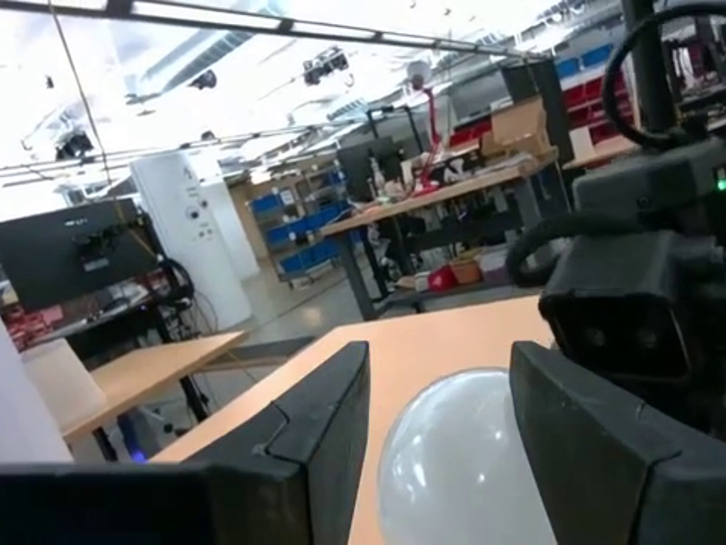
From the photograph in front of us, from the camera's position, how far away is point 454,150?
2.531 meters

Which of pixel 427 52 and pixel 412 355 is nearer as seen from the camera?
pixel 412 355

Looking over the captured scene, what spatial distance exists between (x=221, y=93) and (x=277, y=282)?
6.662 feet

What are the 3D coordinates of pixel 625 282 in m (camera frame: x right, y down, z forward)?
(0.087, 0.003, 0.157)

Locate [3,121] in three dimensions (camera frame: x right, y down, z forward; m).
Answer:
(-2.877, -1.210, 4.125)

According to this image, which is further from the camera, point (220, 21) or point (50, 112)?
point (50, 112)

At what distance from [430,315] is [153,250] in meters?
1.658

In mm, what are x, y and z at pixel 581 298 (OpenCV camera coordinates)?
(76, 9, 166)

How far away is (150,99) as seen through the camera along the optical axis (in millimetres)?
4529

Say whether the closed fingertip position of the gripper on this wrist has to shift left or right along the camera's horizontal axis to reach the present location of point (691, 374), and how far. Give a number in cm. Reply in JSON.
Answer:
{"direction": "right", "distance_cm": 9.4}

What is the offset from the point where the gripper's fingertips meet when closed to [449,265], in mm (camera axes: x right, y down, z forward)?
(493, -60, 2728)

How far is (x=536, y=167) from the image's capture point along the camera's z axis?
88.77 inches

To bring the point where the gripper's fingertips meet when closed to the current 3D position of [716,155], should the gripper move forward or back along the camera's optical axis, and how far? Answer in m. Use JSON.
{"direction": "forward", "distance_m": 0.078}

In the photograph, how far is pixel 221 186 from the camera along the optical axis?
5.354 m

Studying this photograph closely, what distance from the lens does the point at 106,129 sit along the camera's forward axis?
4566 mm

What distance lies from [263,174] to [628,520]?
5.639 metres

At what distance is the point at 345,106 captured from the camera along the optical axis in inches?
208.67

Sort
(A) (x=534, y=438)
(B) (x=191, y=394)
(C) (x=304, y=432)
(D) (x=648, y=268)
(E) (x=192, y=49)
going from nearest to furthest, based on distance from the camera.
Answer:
(C) (x=304, y=432), (A) (x=534, y=438), (D) (x=648, y=268), (B) (x=191, y=394), (E) (x=192, y=49)

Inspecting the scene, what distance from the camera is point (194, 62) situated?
440.2 cm

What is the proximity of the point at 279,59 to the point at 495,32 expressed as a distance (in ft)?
7.176

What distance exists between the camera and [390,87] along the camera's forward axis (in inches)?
205.12

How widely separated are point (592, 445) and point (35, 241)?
8.600 feet

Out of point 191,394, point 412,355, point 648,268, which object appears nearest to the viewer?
point 648,268

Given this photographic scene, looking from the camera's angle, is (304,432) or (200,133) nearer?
(304,432)

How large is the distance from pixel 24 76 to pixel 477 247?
371.7 centimetres

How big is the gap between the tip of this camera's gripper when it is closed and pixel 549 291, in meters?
0.085

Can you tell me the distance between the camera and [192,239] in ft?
15.640
